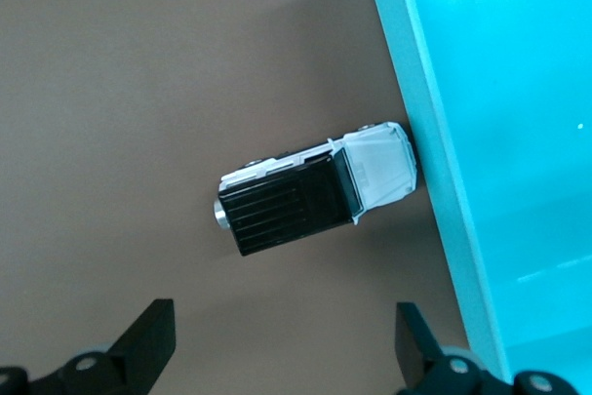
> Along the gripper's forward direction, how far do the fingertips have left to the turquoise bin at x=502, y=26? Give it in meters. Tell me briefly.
0.100 m.
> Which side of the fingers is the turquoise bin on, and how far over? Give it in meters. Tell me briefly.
0.137 m right or so.
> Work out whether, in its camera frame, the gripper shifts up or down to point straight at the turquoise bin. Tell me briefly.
Needs to go up.
